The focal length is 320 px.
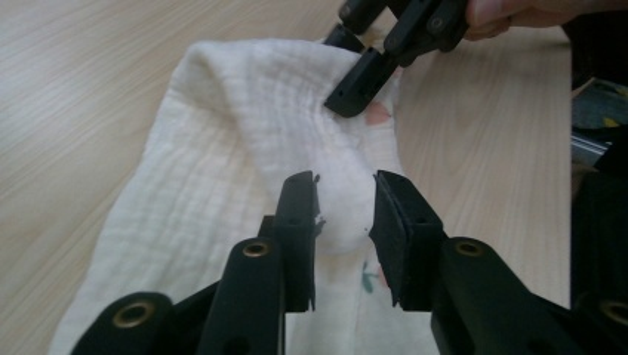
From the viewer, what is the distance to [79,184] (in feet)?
0.542

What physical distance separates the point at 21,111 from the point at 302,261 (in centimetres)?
21.2

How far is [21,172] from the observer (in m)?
0.165

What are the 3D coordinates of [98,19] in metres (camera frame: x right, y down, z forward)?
(-0.165, -0.121, 0.243)

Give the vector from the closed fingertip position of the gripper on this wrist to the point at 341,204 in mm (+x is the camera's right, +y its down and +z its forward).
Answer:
(3, 5, 38)

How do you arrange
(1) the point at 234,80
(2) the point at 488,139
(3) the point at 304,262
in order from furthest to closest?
(2) the point at 488,139
(1) the point at 234,80
(3) the point at 304,262

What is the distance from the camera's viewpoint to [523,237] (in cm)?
17.8

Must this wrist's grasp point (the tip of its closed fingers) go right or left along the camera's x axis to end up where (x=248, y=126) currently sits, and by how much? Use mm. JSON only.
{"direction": "left", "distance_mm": 41}

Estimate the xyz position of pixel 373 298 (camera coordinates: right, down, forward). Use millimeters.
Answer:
(28, 56, 150)

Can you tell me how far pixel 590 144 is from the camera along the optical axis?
3.801ft

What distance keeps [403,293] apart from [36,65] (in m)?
0.264

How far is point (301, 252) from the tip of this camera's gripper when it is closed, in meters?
0.042

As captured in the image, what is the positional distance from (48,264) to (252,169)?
102mm

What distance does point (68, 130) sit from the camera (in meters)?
0.183

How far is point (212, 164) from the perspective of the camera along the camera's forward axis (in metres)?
0.180

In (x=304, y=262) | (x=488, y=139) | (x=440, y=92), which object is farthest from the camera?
(x=440, y=92)

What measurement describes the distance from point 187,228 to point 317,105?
9.4cm

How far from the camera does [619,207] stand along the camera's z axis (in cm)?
23.8

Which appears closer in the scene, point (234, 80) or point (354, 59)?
point (234, 80)

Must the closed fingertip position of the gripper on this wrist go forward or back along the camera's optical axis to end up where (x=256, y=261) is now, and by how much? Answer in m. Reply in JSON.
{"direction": "back", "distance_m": 0.047}

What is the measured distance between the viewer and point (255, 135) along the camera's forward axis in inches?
5.92

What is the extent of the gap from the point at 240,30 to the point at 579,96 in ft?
5.202

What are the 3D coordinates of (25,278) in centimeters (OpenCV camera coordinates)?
(-12.5, 4.4, 13.8)

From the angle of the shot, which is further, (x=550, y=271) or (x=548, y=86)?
(x=548, y=86)

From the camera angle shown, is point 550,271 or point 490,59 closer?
point 550,271

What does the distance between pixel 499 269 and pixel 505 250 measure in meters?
0.128

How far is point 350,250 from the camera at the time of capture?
0.158 m
